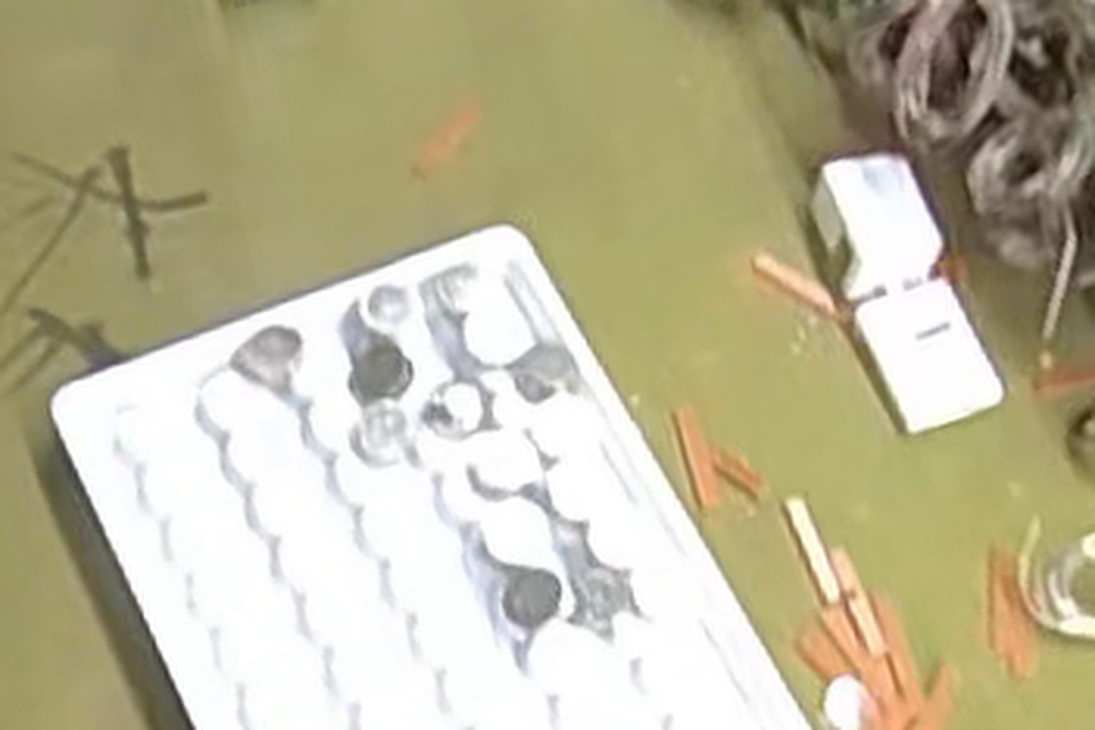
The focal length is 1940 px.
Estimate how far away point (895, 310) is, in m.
0.366
